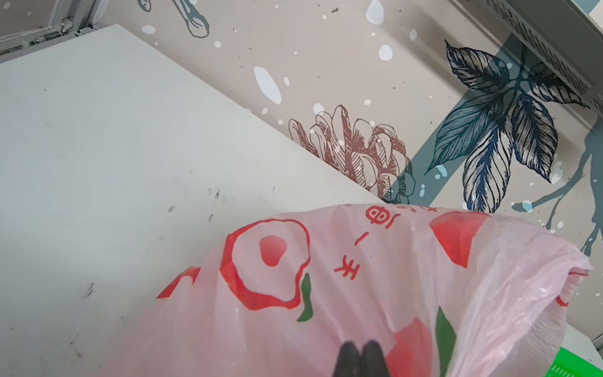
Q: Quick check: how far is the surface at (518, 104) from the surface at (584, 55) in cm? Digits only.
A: 21.3
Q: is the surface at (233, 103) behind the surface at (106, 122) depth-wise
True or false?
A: true
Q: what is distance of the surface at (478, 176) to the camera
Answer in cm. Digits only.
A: 67.1
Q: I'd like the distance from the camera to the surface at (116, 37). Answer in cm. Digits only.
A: 55.5
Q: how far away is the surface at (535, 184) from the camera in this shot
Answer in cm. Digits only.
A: 66.9
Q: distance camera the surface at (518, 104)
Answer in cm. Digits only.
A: 59.7
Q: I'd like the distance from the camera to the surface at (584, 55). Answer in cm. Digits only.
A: 38.9
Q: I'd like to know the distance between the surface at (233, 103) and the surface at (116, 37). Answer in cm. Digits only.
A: 17.7
